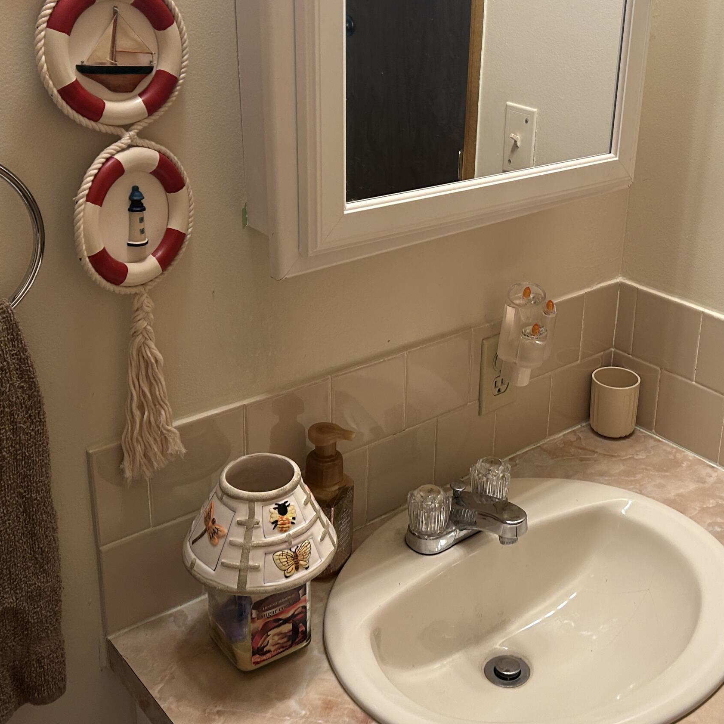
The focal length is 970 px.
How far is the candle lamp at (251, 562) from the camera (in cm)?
96.9
